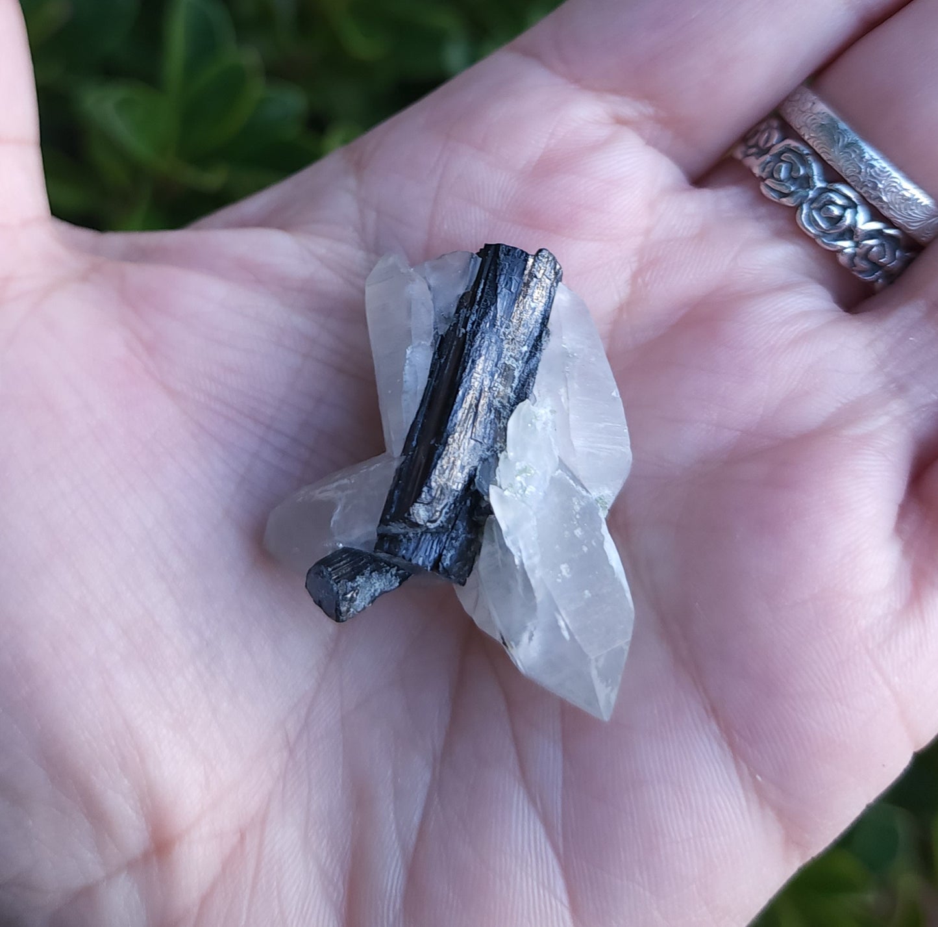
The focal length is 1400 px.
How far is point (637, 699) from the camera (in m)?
0.126
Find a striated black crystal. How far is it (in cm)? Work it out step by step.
Location: (456, 431)
Edge pixels: (343, 619), (541, 251)
Span in the image = √((541 - 343)² + (619 - 251)²) = 418 px
Actual span ≈ 3.9 cm
Depth = focal length · actual span / span in the image = 1400 · 3.9 / 418 = 13.1 cm
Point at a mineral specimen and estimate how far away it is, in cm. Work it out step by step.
Location: (505, 486)
Edge pixels: (433, 261), (542, 685)
Span in the image = √((542 - 433)² + (685 - 261)²) = 438 px
Actual span ≈ 4.1 cm
Depth = focal length · actual span / span in the image = 1400 · 4.1 / 438 = 13.1 cm
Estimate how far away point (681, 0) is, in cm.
14.7
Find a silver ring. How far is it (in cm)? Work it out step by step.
Location: (824, 204)
Edge pixels: (750, 133), (901, 272)
Span in the image = √((901 - 750)² + (272 - 133)²) = 205 px
Actual span ≈ 2.1 cm
Depth = focal length · actual span / span in the image = 1400 · 2.1 / 205 = 14.3 cm
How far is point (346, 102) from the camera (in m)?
0.185
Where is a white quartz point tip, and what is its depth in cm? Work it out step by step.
Location: (550, 573)
Edge pixels: (517, 410), (592, 714)
Span in the image = √((592 - 517)² + (714 - 410)²) = 313 px
Actual span ≈ 2.8 cm
Depth = focal length · actual span / span in the image = 1400 · 2.8 / 313 = 12.5 cm
